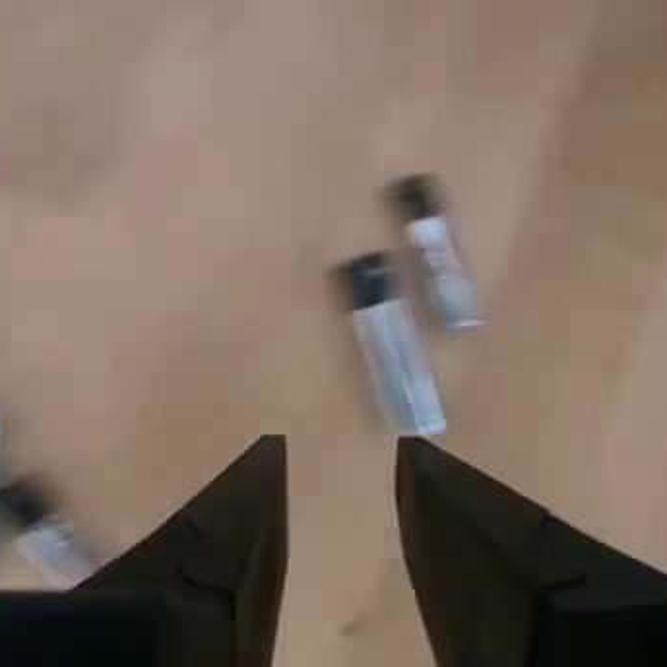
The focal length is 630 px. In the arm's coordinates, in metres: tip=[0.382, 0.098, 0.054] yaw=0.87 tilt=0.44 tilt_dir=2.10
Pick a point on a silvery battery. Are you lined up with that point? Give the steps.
Silvery battery: pixel (404, 384)
Going straight down, the gripper lands at: (302, 442)
Gap right in the image ≈ 0.024 m
Gap up in the image ≈ 0.015 m
Image right, in the arm's axes = (cos(yaw), sin(yaw)) = (cos(0.87), sin(0.87)) = (0.645, 0.764)
Image up, in the arm's axes = (-sin(yaw), cos(yaw)) = (-0.764, 0.645)
Move = gap right × image right + gap up × image up = 0.024 × (0.645, 0.764) + 0.015 × (-0.764, 0.645) = (0.004, 0.028) m
New position = tip + move = (0.382, 0.098) + (0.004, 0.028) = (0.386, 0.126) m
Distance to move = √(0.004² + 0.028²) = 0.028 m
Lined up (within 0.02 m)? 0.028 ≥ 0.02, so no
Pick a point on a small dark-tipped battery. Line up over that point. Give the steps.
Small dark-tipped battery: pixel (413, 192)
Going straight down, the gripper lands at: (302, 442)
Gap right in the image ≈ 0.029 m
Gap up in the image ≈ 0.065 m
Image right, in the arm's axes = (cos(yaw), sin(yaw)) = (cos(0.87), sin(0.87)) = (0.645, 0.764)
Image up, in the arm's axes = (-sin(yaw), cos(yaw)) = (-0.764, 0.645)
Move = gap right × image right + gap up × image up = 0.029 × (0.645, 0.764) + 0.065 × (-0.764, 0.645) = (-0.031, 0.064) m
New position = tip + move = (0.382, 0.098) + (-0.031, 0.064) = (0.351, 0.162) m
Distance to move = √((-0.031)² + 0.064²) = 0.071 m
Already lined up (within 0.02 m)? 0.071 ≥ 0.02, so no
